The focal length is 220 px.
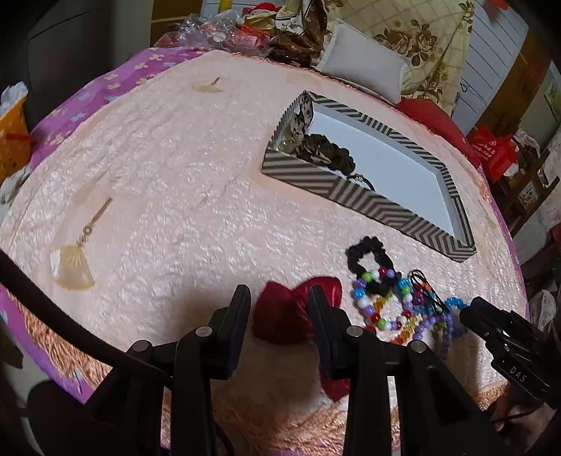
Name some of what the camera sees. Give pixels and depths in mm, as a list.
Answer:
- red bow (281,315): 150 mm
- bed (175,211): 182 mm

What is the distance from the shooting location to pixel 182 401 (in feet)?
0.14

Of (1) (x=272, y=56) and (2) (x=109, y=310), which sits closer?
(2) (x=109, y=310)

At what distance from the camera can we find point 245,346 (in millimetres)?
140

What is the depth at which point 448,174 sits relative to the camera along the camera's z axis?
1.064 feet

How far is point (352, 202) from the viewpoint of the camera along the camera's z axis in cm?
22.7

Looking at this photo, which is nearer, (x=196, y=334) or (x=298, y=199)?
(x=196, y=334)

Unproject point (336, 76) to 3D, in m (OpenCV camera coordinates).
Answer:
(0.228, -0.658, 0.696)

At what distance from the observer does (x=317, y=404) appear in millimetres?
126

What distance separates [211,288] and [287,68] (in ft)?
2.12

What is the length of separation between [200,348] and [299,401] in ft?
0.36

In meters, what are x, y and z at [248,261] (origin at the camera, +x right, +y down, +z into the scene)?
(-0.027, 0.022, 0.176)

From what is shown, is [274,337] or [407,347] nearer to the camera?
[407,347]

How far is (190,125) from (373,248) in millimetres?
282

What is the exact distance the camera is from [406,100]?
0.69 m

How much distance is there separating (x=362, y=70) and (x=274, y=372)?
1.02 meters

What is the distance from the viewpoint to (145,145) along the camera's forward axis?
217 millimetres

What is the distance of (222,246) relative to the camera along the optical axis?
17.7 centimetres
